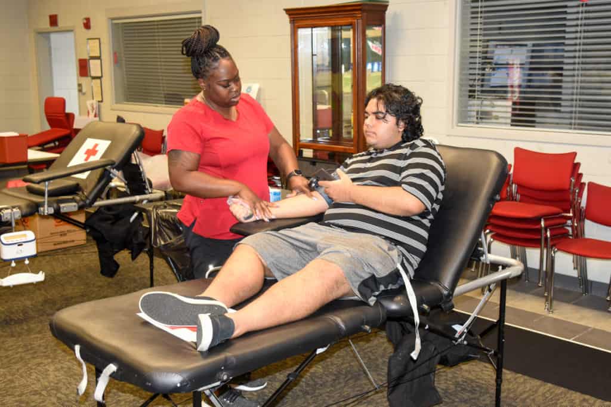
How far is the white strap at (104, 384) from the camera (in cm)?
167.4
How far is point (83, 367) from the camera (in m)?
1.834
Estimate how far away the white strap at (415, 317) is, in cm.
205.9
